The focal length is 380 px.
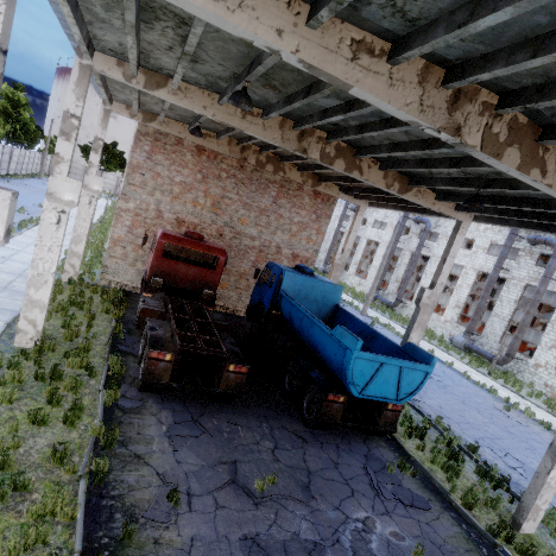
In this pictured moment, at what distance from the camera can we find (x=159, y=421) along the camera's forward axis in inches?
361

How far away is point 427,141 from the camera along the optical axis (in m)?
9.24

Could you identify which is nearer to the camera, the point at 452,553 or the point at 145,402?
the point at 452,553

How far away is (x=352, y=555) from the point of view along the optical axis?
283 inches

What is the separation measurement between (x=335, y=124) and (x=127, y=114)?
32.1 ft

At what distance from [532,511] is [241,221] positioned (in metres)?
15.5

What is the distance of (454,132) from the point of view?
614 cm

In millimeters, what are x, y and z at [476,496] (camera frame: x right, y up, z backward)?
(5463, -6023, -10576)

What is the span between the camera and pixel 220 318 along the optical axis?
13.9 meters

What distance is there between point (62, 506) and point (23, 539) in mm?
669

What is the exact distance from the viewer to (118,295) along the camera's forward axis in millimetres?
16565

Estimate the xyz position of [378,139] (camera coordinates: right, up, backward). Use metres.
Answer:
(2.73, 3.79, -10.70)

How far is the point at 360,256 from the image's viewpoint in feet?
169

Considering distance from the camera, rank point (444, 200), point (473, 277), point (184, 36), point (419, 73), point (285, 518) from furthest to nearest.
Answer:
point (473, 277) → point (444, 200) → point (285, 518) → point (184, 36) → point (419, 73)

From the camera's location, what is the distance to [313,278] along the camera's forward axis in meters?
15.7

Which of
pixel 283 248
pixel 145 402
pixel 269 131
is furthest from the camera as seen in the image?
pixel 283 248

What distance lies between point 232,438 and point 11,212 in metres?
7.27

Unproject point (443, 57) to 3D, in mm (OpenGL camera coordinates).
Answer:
(2323, 3103, -5572)

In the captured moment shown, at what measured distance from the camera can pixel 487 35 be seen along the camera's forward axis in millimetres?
4773

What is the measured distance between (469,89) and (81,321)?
1252 centimetres

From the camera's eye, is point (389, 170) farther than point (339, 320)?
No

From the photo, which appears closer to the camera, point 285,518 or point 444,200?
point 285,518

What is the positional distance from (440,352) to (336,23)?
92.5 ft
